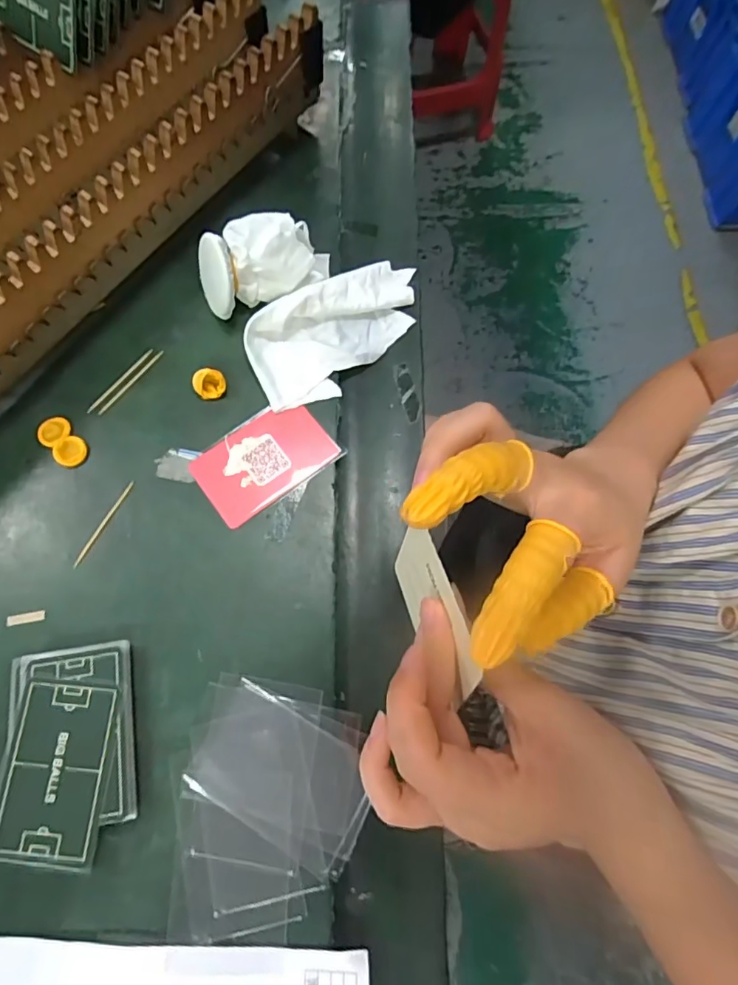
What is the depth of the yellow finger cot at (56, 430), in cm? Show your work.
Opposite edges: (38, 442), (68, 420)
Real size: about 2.5 cm
Apparent size = sqrt((68 - 38)^2 + (442 - 420)^2) = 37 px
Focal length: about 510 px
Depth = focal length * real size / apparent size = 510 * 2.5 / 37 = 34.5 cm
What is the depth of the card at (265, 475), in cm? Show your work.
Opposite edges: (208, 500), (319, 423)
Real size: about 8.8 cm
Apparent size = sqrt((319 - 208)^2 + (500 - 423)^2) = 135 px
Depth = focal length * real size / apparent size = 510 * 8.8 / 135 = 33.2 cm
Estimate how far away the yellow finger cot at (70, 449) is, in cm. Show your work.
Opposite edges: (51, 451), (89, 451)
Real size: about 2.5 cm
Apparent size = 89 - 51 = 38 px
Depth = focal length * real size / apparent size = 510 * 2.5 / 38 = 33.6 cm
